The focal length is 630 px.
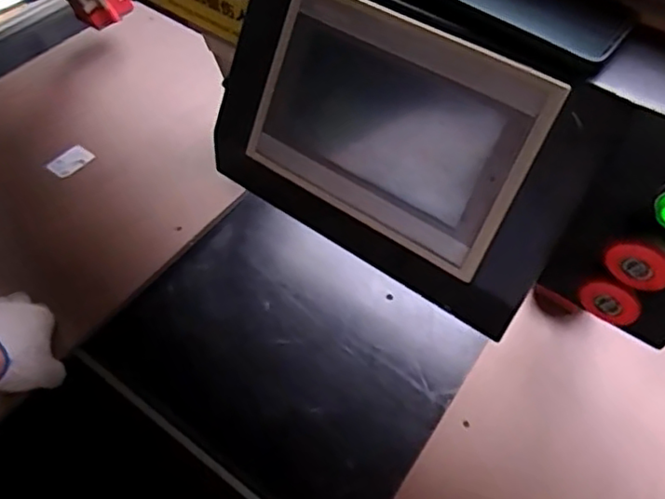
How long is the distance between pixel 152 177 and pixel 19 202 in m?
0.182

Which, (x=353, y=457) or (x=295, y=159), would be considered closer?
(x=295, y=159)

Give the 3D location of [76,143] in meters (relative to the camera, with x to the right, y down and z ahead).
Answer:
(-0.371, -0.154, 0.880)

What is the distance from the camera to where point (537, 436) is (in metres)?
0.706

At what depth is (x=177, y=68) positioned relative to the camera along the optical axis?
99.4 cm

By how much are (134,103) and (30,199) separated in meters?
0.217

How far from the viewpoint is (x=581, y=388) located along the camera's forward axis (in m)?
0.733

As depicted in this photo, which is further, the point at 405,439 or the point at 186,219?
the point at 186,219

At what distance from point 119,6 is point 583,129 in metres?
0.852

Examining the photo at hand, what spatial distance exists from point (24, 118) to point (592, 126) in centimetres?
81.2

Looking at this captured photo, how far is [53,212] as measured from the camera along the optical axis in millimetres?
839

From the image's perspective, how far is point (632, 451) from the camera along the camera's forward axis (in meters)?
0.703

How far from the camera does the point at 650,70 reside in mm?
383

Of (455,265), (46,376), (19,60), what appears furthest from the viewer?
(19,60)

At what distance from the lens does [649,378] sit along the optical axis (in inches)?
29.04

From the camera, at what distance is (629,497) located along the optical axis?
0.682m

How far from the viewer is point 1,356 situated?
0.582 metres

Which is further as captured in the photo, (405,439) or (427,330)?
(427,330)

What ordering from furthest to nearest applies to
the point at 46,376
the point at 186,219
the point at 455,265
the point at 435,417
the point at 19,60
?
the point at 19,60, the point at 186,219, the point at 435,417, the point at 46,376, the point at 455,265

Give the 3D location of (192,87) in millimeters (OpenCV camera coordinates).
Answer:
(-227, -262, 979)

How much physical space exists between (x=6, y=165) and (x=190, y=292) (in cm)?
34.3

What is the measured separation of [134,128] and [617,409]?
0.728 m

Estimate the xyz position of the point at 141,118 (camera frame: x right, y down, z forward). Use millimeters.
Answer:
(-295, -202, 935)
